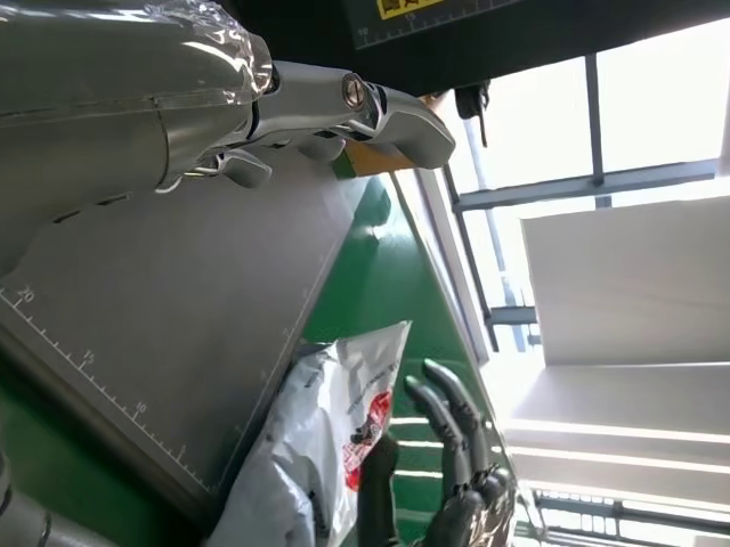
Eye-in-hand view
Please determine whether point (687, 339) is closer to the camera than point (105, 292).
no
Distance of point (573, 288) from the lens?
2.96 m
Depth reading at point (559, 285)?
2.98 m
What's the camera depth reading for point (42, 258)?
0.23 m
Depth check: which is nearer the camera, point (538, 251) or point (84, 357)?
point (84, 357)
